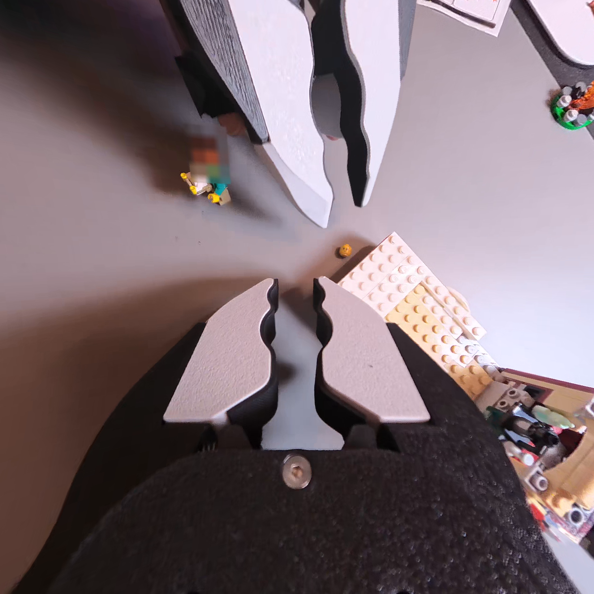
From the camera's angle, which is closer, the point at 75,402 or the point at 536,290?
the point at 75,402

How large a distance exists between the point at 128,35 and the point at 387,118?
187mm

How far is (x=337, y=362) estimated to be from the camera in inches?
3.09

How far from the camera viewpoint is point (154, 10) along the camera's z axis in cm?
17.0

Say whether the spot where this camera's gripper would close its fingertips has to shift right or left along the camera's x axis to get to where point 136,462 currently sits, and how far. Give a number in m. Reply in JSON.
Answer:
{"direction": "left", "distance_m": 0.035}

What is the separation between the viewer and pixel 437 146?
0.586 ft

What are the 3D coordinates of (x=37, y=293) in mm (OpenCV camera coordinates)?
(-158, -2, 151)

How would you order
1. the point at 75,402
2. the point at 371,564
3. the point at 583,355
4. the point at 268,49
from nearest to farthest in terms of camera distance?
the point at 371,564 → the point at 268,49 → the point at 75,402 → the point at 583,355

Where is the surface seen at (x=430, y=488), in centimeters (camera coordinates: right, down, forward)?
(2.5, 3.6, 4.7)

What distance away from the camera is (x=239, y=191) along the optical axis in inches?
6.53

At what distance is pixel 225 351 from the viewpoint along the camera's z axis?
0.08 m

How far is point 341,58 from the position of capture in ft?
0.34

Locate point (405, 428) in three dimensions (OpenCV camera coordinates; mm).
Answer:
(26, 32, 61)

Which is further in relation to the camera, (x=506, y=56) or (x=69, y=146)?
(x=506, y=56)

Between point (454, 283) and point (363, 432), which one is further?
point (454, 283)

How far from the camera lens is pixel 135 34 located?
0.552ft

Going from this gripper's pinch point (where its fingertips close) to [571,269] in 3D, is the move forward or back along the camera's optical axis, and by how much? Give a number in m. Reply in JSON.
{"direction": "forward", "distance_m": 0.034}

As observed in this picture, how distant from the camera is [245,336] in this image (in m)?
0.09

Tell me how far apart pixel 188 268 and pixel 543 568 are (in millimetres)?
174

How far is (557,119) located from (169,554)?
0.31 metres

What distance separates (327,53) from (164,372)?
0.459 feet

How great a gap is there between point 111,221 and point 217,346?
0.438 feet

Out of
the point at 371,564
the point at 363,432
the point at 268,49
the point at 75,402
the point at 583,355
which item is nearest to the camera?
the point at 371,564

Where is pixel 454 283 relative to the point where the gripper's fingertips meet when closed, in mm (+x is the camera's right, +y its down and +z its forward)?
(109, -1, 27)

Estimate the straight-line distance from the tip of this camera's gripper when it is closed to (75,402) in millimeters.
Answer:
149

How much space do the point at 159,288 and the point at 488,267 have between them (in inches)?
8.73

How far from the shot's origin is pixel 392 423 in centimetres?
6.2
